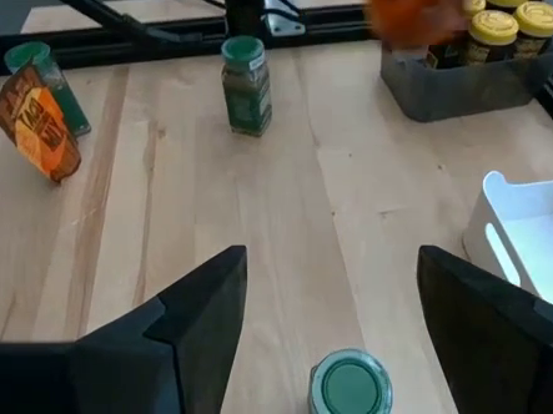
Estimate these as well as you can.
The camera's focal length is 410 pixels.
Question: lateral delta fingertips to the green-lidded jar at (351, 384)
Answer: Right by 0.8 inches

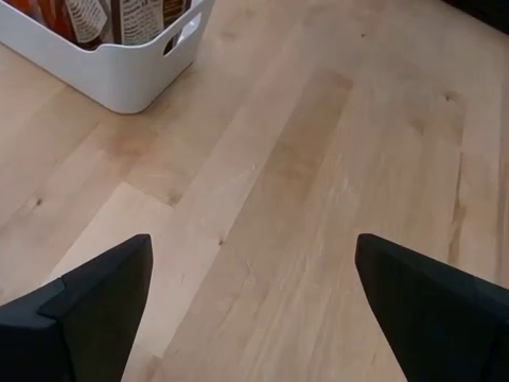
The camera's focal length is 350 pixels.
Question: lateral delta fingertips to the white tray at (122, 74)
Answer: Left by 3.3 inches

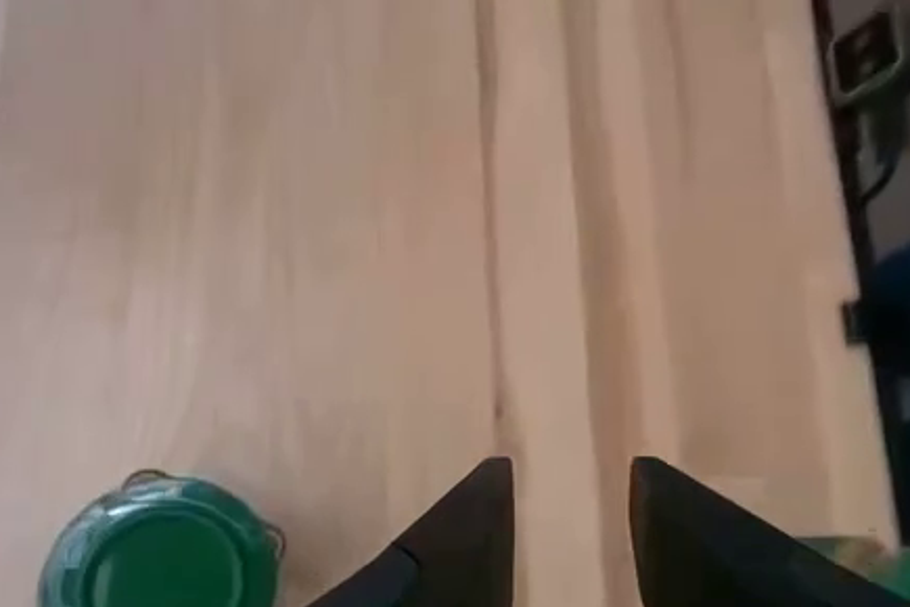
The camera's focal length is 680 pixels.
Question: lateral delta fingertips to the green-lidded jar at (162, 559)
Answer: Left by 3.1 inches

